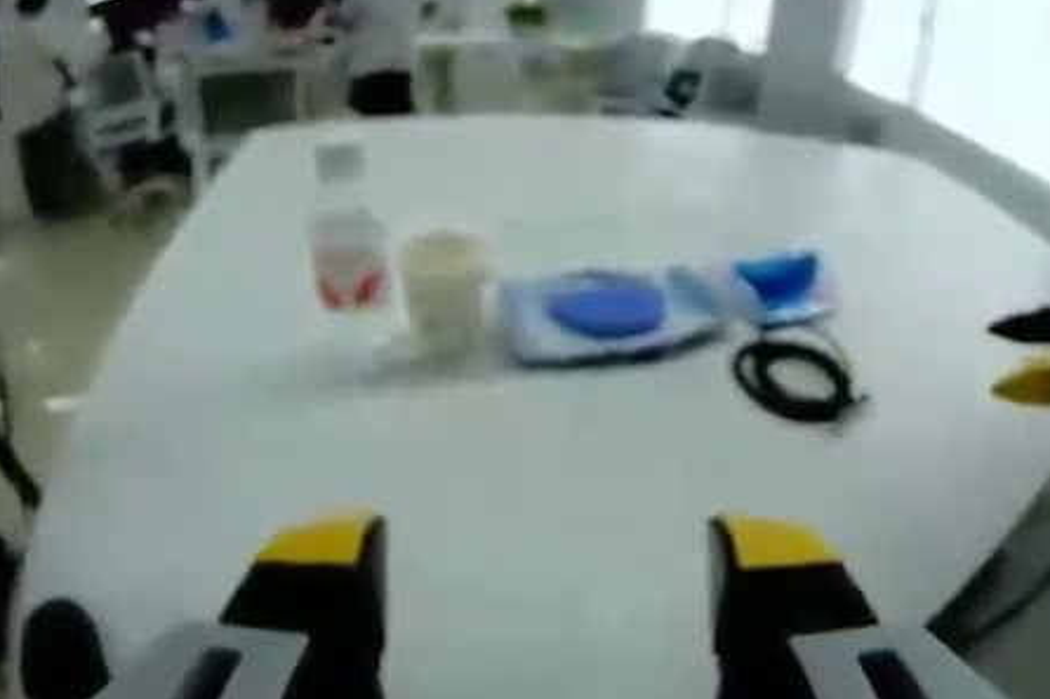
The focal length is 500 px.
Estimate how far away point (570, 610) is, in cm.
23.0
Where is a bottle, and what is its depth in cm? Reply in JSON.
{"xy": [347, 238], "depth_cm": 30.5}
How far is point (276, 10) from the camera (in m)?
1.286
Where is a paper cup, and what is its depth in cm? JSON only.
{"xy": [446, 267], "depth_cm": 35.6}
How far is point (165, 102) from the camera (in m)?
2.013
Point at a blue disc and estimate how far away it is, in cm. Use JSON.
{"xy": [599, 304], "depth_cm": 45.0}
